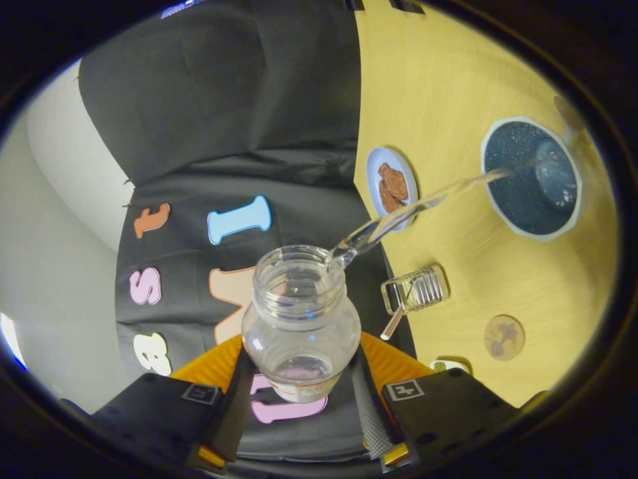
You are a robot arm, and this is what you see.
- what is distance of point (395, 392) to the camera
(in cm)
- 6.0 cm.
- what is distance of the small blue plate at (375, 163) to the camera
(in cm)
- 47.7 cm.
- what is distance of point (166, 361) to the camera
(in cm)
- 59.7 cm.
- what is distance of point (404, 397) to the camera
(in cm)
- 5.6 cm.
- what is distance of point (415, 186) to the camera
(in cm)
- 34.9 cm.
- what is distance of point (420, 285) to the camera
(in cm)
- 32.3 cm.
